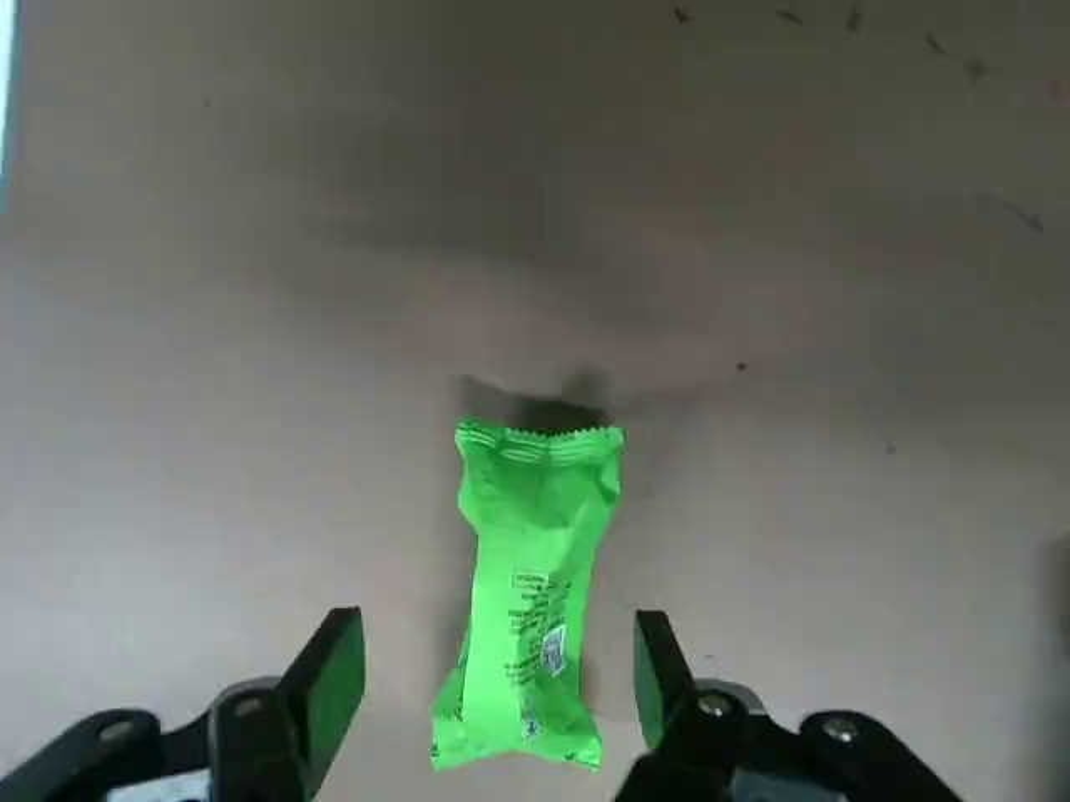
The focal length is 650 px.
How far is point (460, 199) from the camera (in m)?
0.233
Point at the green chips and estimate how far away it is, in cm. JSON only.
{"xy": [527, 593], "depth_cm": 18.6}
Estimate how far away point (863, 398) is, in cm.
21.5
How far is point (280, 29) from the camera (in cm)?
24.0
